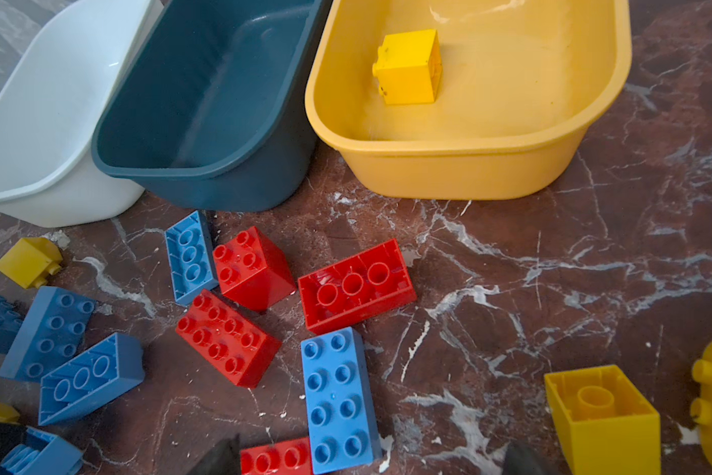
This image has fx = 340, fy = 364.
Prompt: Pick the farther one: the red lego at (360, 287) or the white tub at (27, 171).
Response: Farther: the white tub

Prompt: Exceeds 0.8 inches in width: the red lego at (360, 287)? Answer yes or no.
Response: Yes

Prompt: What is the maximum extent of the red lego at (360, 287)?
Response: I'd put the red lego at (360, 287) at 2.5 inches.

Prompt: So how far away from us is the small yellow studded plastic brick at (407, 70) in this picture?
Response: Roughly 9.2 inches from the viewpoint.

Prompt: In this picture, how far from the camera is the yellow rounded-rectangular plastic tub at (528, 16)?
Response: Roughly 10.2 inches from the viewpoint.

